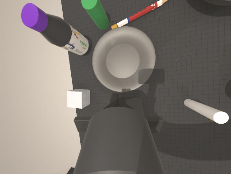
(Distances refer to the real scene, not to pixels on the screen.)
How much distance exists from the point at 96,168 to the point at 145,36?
0.227 metres

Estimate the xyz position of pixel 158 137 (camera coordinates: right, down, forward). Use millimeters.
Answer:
(108, 127, 227)

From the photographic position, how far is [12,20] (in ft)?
4.711

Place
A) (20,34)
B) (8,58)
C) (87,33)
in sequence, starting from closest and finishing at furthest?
(87,33)
(20,34)
(8,58)

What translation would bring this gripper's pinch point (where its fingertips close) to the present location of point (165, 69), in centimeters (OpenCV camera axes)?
(11.1, -5.7, 5.7)

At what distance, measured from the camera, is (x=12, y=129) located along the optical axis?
167.6cm

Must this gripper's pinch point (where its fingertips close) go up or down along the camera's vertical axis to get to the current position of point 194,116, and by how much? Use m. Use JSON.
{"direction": "down", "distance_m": 0.051}

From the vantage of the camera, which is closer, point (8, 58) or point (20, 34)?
point (20, 34)

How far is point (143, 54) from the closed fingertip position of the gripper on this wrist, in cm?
12.2

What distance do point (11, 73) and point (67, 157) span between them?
5.578 feet

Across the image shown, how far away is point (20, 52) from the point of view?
4.794 feet

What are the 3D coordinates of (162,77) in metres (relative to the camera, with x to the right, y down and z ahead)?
(0.111, -0.023, 0.212)

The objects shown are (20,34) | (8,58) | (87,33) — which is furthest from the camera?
(8,58)

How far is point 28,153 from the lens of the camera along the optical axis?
1.637 metres

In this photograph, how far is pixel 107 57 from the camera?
0.232m

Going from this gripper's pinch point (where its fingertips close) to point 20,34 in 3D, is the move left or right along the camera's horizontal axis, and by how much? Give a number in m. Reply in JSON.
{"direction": "left", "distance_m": 1.499}

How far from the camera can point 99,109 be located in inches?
10.03

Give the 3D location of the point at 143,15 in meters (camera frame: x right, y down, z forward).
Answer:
(0.065, -0.164, 0.208)

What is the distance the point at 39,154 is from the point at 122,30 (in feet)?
7.665

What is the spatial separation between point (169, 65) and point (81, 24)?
0.812 feet

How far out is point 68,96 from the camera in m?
0.223

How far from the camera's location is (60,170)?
1.514 meters

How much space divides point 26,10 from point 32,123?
2067mm

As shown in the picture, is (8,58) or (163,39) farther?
(8,58)

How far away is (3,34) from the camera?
1.502 m

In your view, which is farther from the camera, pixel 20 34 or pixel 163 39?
pixel 20 34

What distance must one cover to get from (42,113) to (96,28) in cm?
179.4
